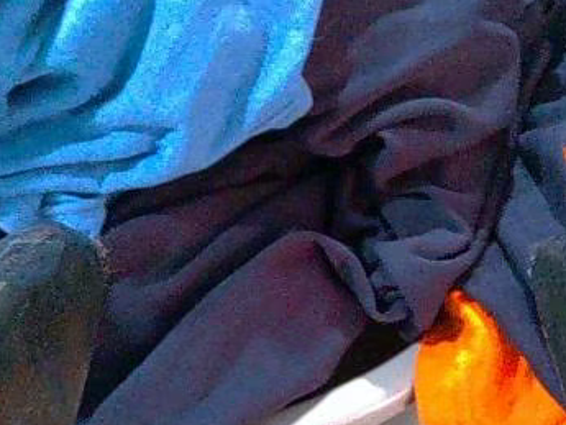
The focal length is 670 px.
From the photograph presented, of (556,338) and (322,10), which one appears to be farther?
(322,10)

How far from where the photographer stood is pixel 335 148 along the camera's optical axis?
21.6 cm

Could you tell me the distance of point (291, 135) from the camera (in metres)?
0.220

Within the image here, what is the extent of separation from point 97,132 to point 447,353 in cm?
12.6

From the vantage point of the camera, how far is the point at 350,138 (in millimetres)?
215

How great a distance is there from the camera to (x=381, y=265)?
0.203 metres

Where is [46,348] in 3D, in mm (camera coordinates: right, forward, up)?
(-28, 79, -16)

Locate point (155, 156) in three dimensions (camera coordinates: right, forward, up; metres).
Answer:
(-0.039, 0.209, 0.017)

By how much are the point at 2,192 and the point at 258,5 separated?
3.96 inches

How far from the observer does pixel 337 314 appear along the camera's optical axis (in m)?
0.212

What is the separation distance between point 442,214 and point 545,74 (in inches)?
2.85

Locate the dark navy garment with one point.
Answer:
(396, 197)

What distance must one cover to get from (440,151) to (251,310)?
0.258 feet

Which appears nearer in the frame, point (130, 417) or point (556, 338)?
point (556, 338)

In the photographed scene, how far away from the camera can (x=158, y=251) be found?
0.225 meters

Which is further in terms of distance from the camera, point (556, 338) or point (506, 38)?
point (506, 38)

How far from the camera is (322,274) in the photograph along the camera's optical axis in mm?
214

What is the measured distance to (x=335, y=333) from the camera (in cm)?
20.9

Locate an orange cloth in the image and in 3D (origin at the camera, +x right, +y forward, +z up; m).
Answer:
[496, 396], at (0.063, 0.193, -0.055)
